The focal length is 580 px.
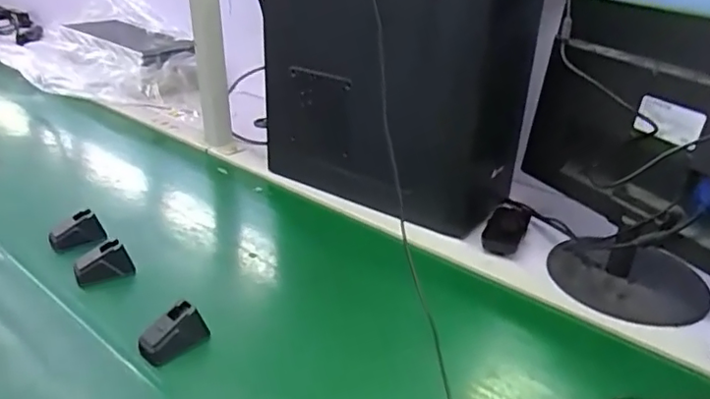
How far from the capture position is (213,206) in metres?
1.01

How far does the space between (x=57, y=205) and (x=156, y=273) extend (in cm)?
51.9

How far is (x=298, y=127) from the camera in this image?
96.6cm

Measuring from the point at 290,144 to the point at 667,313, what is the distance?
1.992 ft

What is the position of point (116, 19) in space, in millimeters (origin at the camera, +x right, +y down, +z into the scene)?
(-686, -519, 1667)

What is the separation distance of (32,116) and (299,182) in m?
0.84

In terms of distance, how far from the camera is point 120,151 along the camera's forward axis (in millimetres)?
1233

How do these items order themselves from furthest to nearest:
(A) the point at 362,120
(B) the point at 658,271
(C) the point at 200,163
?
(C) the point at 200,163 → (A) the point at 362,120 → (B) the point at 658,271

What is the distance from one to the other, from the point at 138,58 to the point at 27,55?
0.41 meters

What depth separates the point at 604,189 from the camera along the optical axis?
0.74 m

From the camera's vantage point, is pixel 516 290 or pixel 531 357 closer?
pixel 531 357

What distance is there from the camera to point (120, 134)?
4.142 feet

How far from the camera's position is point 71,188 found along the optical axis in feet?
4.02

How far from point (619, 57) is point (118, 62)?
1.10 m

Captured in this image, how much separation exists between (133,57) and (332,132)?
71.6 centimetres

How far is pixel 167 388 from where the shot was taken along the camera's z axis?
59.8cm

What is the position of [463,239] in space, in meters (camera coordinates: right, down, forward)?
(0.152, 0.056, 0.811)

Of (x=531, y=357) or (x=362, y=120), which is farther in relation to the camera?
(x=362, y=120)

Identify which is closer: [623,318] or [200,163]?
[623,318]

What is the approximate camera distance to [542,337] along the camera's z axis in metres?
0.63

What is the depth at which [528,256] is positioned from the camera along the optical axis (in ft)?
2.58

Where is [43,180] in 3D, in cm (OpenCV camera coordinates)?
(-67.7, -4.2, 125.9)

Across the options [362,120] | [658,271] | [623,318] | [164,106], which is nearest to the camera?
[623,318]
